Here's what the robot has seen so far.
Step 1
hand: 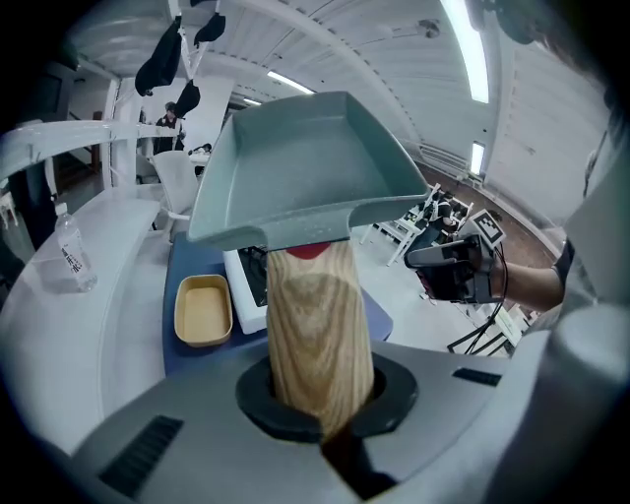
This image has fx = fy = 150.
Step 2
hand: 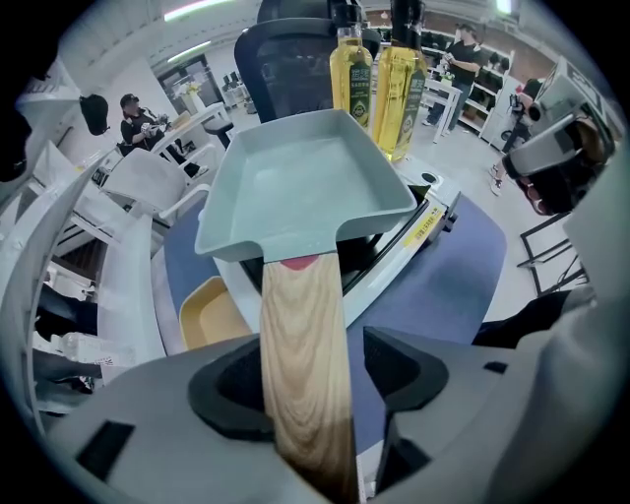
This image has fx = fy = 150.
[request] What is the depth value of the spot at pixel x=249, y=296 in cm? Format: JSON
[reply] {"result_cm": 13.7}
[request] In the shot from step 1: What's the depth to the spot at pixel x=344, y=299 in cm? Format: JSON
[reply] {"result_cm": 6.5}
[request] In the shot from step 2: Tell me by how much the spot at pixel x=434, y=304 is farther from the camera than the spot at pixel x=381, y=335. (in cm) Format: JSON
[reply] {"result_cm": 8.7}
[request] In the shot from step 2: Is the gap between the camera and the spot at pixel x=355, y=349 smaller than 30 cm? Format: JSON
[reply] {"result": true}
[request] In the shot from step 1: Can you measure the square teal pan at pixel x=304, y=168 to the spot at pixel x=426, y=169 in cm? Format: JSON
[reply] {"result_cm": 481.5}
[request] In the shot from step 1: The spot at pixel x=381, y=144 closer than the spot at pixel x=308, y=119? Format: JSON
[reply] {"result": true}
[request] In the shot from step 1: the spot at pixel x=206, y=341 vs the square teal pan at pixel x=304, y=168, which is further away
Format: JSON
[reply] {"result": "spot at pixel x=206, y=341"}
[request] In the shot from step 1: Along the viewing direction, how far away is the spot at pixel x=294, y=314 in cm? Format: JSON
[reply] {"result_cm": 6.4}
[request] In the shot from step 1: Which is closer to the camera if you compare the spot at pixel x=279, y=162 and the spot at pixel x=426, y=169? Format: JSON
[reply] {"result": "spot at pixel x=279, y=162"}
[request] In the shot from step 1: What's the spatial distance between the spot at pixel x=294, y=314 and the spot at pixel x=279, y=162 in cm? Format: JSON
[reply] {"result_cm": 14.8}
